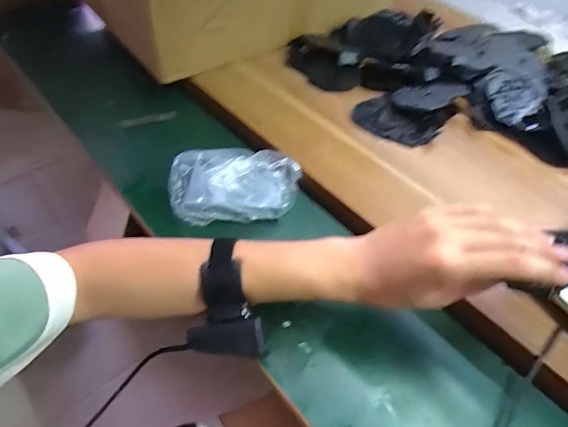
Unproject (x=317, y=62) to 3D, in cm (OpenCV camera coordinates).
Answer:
(5.2, -23.5, 60.8)

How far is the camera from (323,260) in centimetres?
33.0

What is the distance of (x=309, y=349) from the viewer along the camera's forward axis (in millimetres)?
361

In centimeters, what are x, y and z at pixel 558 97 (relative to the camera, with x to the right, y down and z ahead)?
(39.3, -16.6, 56.0)

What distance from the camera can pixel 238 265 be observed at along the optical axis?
1.089 ft

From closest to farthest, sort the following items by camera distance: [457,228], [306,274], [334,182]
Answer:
[457,228] → [306,274] → [334,182]

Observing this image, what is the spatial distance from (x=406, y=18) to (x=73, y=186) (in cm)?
118.4

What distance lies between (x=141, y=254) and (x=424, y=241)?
0.234 m

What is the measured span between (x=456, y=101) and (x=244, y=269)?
427mm

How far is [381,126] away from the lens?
0.538 m

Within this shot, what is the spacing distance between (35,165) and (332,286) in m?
1.405

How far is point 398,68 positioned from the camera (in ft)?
1.984

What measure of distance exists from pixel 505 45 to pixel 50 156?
4.504 ft

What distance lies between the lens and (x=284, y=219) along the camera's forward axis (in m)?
0.491

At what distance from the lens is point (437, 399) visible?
0.352 m

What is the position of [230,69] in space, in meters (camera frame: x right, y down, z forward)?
(-0.081, -0.217, 0.593)

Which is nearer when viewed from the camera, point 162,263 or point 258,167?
point 162,263

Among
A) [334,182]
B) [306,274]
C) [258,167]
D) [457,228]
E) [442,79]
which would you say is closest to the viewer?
[457,228]

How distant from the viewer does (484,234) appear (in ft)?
0.951

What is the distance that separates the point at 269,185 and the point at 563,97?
453 mm

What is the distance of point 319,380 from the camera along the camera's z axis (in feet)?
1.139

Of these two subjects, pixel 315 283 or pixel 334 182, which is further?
pixel 334 182

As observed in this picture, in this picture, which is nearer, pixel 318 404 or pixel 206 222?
pixel 318 404
